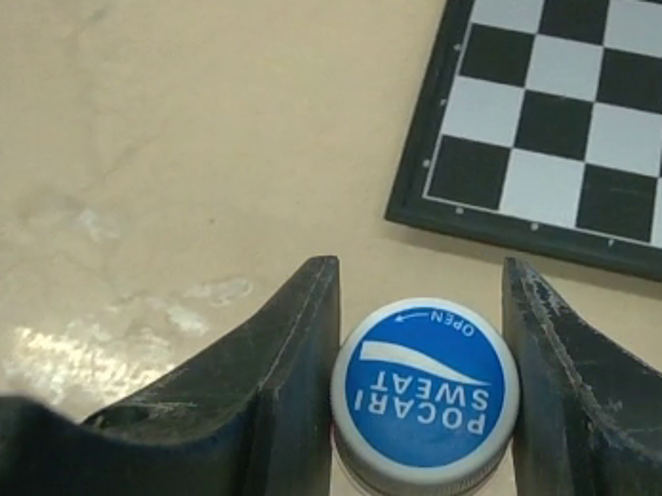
Input: Given 5 cm, is pixel (x=325, y=386) nearer the camera than that? Answer yes or no.
Output: No.
Input: Where along the depth axis is pixel (x=594, y=203), counting from the camera in cm?
Output: 33.7 cm.
Input: Work out how much farther pixel (x=294, y=180) lies from the camera than pixel (x=247, y=445) does. (Unit: cm)
Output: 30.7 cm.
Input: Looking at this photo, what's the depth of pixel (x=193, y=304) in cm?
Output: 36.5 cm.
Input: How far is pixel (x=121, y=390) from pixel (x=193, y=304) in cm?
Output: 4.8 cm.
Input: How far into the scene is pixel (x=121, y=390), counting from the camera in cm?
Output: 35.3 cm.
Input: How far back from the lens is pixel (x=380, y=16) in cm?
Output: 41.7 cm.
Input: What is the distance between pixel (x=247, y=445) and pixel (x=294, y=180), measured point to point in cm?
Output: 31.1 cm.
